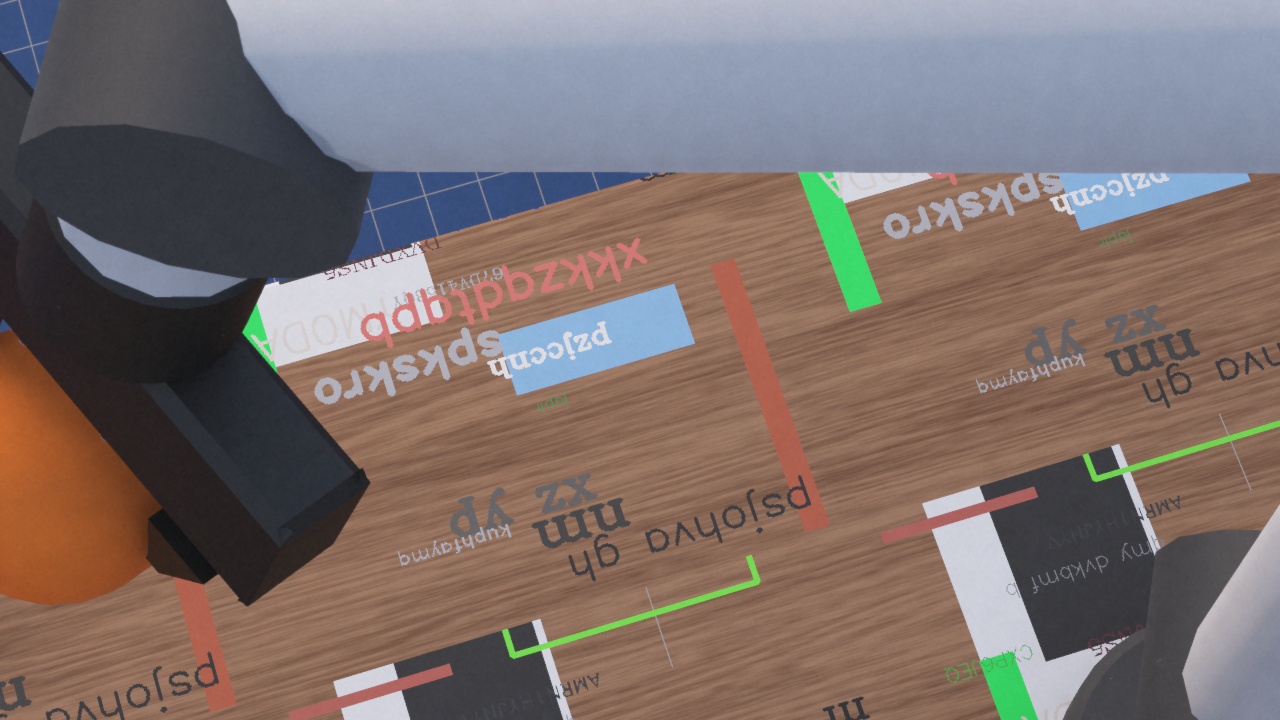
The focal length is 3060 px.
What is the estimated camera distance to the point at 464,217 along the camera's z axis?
1.862m

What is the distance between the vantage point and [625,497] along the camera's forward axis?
3.334ft

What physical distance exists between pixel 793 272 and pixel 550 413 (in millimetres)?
97

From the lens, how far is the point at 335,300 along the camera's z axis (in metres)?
1.040

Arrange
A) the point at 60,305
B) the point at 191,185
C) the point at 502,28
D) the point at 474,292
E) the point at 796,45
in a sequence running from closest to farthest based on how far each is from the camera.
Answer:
the point at 796,45, the point at 502,28, the point at 191,185, the point at 60,305, the point at 474,292

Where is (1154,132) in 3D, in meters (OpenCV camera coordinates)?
(0.089, -0.039, 0.529)

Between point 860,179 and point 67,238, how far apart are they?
401 mm

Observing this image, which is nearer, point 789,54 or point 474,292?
point 789,54

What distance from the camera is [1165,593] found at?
88.7cm

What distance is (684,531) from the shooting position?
1012 millimetres

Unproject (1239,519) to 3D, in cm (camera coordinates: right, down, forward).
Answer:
(19.9, 5.3, 101.7)

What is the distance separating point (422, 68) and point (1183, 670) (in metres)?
0.355

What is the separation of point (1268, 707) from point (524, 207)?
1104 millimetres

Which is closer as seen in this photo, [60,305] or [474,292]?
[60,305]

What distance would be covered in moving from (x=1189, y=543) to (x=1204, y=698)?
5.8 centimetres

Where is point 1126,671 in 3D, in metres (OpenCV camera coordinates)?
(0.153, 0.098, 0.961)

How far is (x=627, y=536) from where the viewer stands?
1.011 meters

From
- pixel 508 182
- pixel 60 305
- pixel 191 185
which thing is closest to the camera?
pixel 191 185

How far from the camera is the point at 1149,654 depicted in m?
0.887

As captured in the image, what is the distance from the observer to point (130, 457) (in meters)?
0.797

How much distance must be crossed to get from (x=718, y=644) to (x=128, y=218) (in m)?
0.373

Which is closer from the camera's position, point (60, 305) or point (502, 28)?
point (502, 28)

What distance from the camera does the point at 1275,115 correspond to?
1.682 ft
